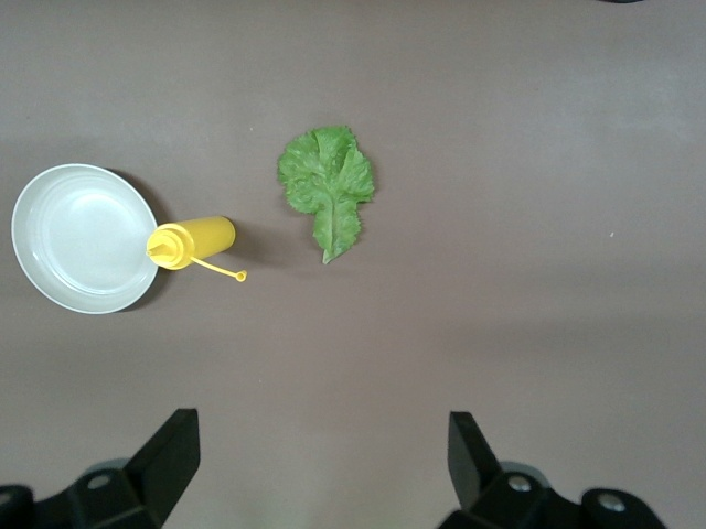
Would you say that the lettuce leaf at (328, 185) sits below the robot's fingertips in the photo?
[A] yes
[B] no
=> B
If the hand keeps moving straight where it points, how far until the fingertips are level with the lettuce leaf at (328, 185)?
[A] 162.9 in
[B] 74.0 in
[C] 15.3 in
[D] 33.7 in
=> C
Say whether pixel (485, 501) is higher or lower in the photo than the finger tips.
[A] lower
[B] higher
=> A
